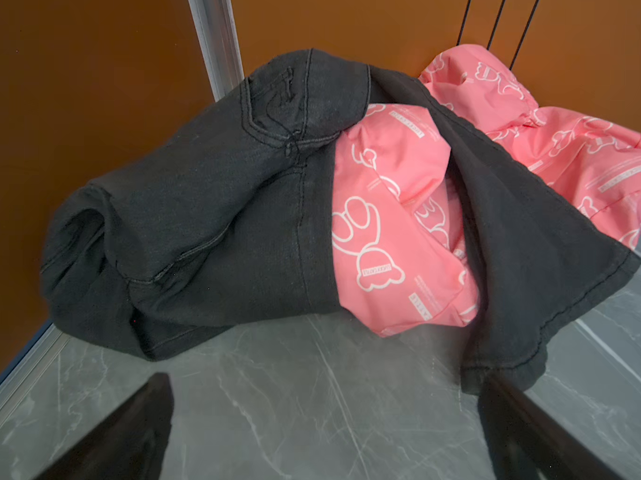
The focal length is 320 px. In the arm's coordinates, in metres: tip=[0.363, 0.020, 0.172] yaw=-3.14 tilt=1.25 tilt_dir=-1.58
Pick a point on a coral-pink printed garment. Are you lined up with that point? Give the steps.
Coral-pink printed garment: at (406, 283)
Spot straight below the gripper: (323, 476)
Error right in the picture ≈ 0.055 m
Error up in the picture ≈ 0.087 m
Picture right, in the arm's axes = (cos(yaw), sin(yaw)) = (cos(-3.14), sin(-3.14)) = (-1.000, -0.002)
Picture up, in the arm's axes = (-sin(yaw), cos(yaw)) = (0.002, -1.000)
Move = error right × picture right + error up × picture up = 0.055 × (-1.000, -0.002) + 0.087 × (0.002, -1.000) = (-0.055, -0.087) m
Target = tip + move = (0.363, 0.020) + (-0.055, -0.087) = (0.308, -0.067) m
Length of the move = √((-0.055)² + (-0.087)²) = 0.103 m
Lined up (within 0.02 m)? 0.103 ≥ 0.02, so no
